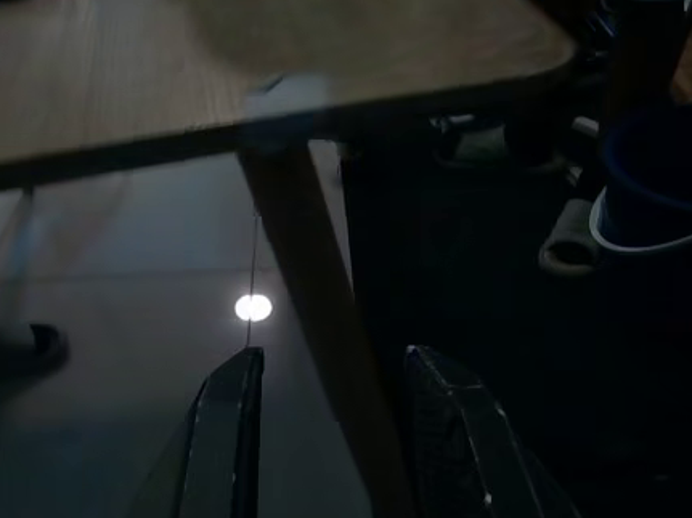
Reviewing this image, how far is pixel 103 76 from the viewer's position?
30.6 centimetres

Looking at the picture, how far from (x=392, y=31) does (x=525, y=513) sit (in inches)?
11.14

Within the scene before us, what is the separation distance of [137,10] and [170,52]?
68mm

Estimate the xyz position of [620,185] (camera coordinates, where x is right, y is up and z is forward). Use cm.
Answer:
(40.1, 10.6, 99.4)

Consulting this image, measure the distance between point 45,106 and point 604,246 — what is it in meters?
0.937

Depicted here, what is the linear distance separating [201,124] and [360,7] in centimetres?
12.9

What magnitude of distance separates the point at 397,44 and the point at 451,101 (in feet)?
0.171

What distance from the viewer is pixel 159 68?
30.8cm

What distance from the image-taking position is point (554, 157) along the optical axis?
150.6cm

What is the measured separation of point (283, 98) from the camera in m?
0.274

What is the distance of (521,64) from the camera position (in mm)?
282

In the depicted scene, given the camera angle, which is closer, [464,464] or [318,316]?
[464,464]

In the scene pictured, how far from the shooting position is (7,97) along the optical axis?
0.298 meters

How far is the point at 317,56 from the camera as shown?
0.995 feet

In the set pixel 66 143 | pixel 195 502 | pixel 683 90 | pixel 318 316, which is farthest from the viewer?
pixel 683 90

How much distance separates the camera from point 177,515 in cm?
6.7

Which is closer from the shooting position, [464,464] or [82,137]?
[464,464]

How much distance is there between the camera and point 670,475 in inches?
35.39

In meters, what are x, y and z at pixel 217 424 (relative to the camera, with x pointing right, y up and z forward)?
(-0.017, -0.022, 0.082)

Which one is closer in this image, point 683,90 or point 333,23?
point 333,23

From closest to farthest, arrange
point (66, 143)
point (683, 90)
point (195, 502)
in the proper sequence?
point (195, 502) → point (66, 143) → point (683, 90)

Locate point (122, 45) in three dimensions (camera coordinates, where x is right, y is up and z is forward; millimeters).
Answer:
(-115, 110, 331)

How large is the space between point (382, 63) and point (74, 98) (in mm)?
140
